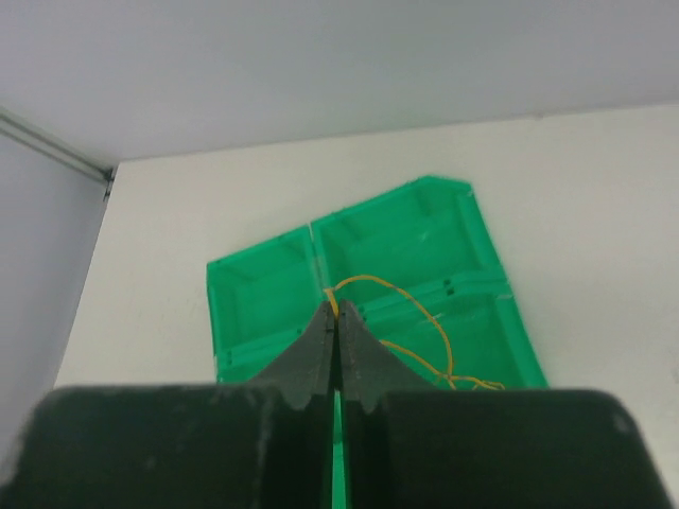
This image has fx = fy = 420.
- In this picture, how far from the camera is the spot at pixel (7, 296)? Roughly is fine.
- 26 in
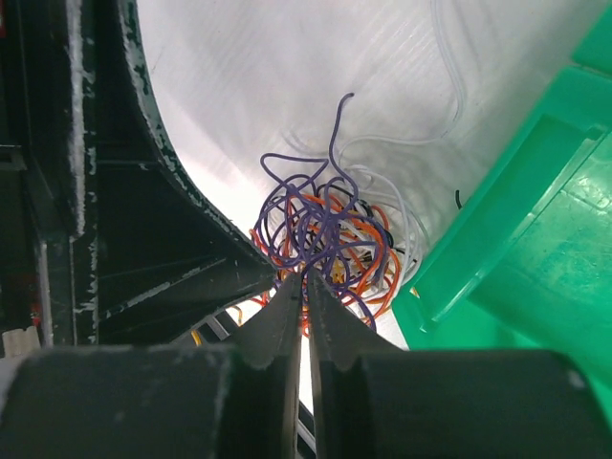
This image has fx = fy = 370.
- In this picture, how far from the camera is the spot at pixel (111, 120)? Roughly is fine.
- 3 in
